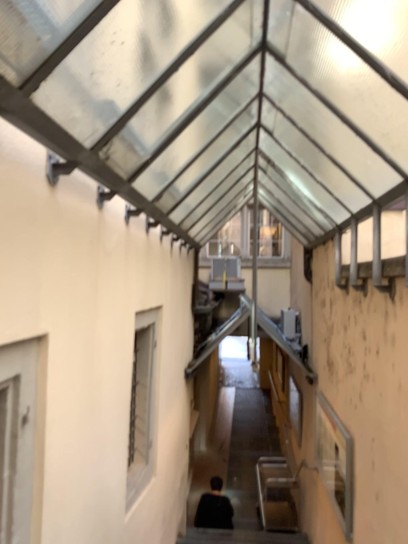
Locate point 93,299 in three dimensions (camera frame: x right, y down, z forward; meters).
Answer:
(-0.64, 0.17, 2.56)

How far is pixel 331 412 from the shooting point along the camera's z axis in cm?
461

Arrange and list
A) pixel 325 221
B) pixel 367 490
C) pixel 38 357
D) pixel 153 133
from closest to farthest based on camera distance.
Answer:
pixel 38 357, pixel 153 133, pixel 367 490, pixel 325 221

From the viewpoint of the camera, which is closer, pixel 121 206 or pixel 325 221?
pixel 121 206

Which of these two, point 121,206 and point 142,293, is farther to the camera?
point 142,293

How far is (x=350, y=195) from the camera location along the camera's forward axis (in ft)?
10.1

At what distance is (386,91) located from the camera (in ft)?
6.31

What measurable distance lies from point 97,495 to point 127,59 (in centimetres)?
238

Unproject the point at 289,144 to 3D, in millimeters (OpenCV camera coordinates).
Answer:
(603, -902, 3199)

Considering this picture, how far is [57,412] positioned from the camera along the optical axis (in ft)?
6.78

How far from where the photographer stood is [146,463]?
432 centimetres

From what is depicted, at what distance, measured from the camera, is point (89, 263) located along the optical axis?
8.09 feet

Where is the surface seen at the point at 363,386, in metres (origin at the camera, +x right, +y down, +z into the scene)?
(1.23, 0.90, 3.46)

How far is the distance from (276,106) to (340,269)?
1.77m

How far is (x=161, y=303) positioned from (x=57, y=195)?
8.51 feet

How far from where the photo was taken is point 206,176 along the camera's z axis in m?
3.67

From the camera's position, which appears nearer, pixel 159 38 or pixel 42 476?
pixel 159 38

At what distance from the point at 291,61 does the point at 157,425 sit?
3.70 meters

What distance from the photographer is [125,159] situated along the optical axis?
89.8 inches

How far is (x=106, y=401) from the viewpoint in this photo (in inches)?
111

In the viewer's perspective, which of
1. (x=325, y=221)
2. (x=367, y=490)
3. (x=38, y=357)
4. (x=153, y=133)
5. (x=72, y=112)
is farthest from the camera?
(x=325, y=221)

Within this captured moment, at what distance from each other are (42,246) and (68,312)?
1.39 ft

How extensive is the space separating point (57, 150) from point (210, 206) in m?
2.77
